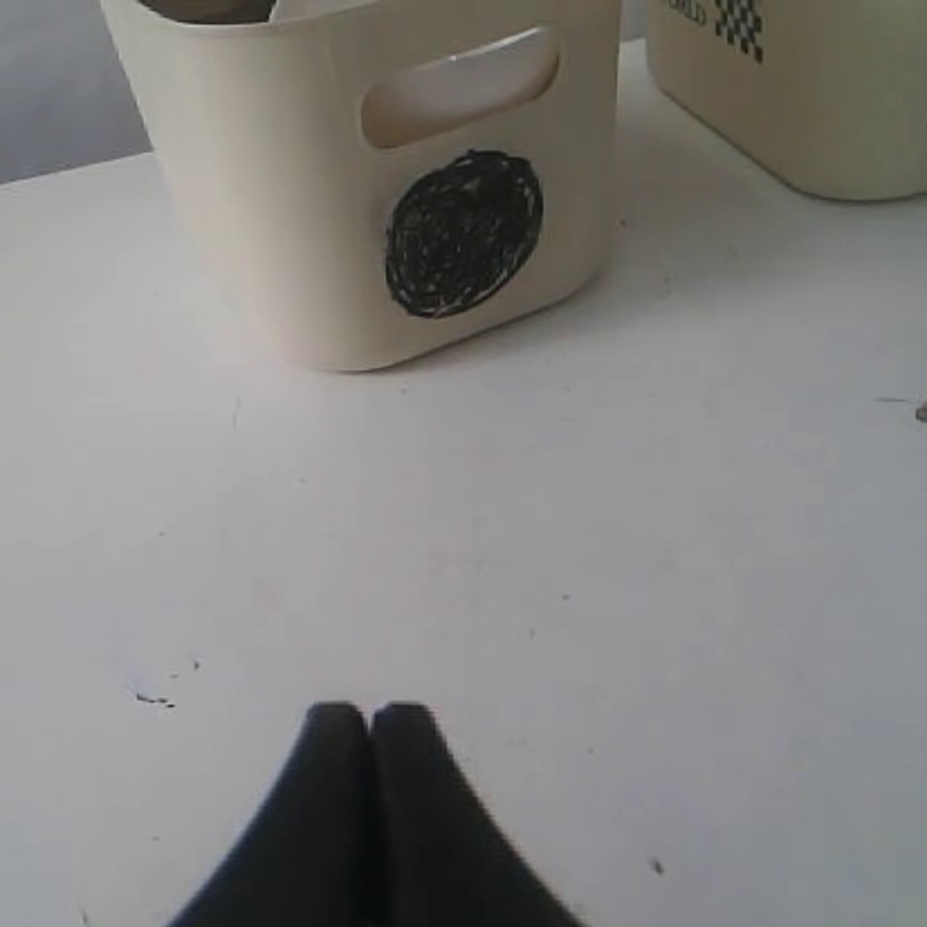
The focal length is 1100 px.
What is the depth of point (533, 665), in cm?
32.8
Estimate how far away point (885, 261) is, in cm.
46.7
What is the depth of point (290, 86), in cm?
36.8
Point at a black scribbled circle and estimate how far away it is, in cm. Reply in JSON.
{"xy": [463, 230], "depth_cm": 43.0}
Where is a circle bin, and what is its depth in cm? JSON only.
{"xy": [380, 223], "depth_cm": 41.4}
